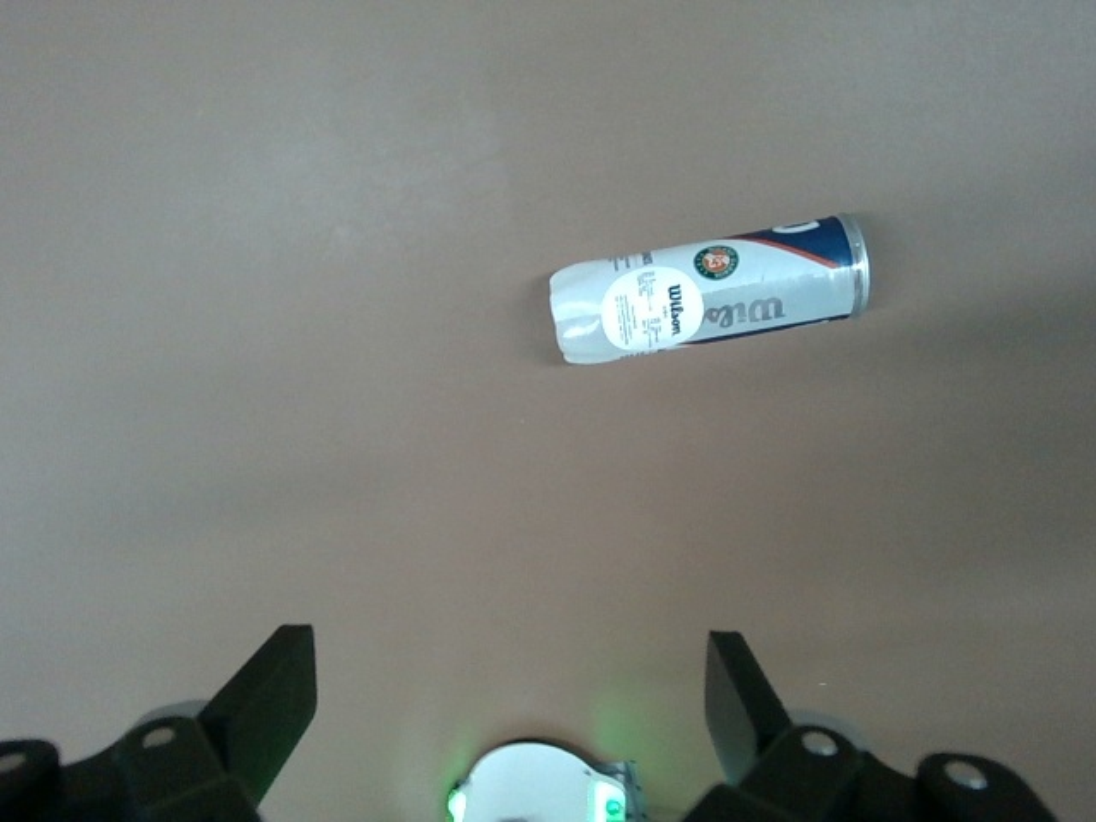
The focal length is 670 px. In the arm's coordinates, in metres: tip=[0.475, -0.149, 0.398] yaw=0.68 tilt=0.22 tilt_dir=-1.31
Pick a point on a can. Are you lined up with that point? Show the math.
Can: pixel (778, 278)
Where the gripper would land: (581, 365)
Offset right in the picture: about 0.135 m
Offset up in the picture: about 0.066 m
Picture right, in the arm's axes = (cos(yaw), sin(yaw)) = (cos(0.68), sin(0.68)) = (0.778, 0.629)
Picture up, in the arm's axes = (-sin(yaw), cos(yaw)) = (-0.629, 0.778)
Move = offset right * picture right + offset up * picture up = 0.135 * (0.778, 0.629) + 0.066 * (-0.629, 0.778) = (0.064, 0.136) m
New position = tip + move = (0.475, -0.149) + (0.064, 0.136) = (0.539, -0.013) m
Length of the move = sqrt(0.064^2 + 0.136^2) = 0.150 m
Lined up (within 0.02 m)? 0.150 >= 0.02, so no
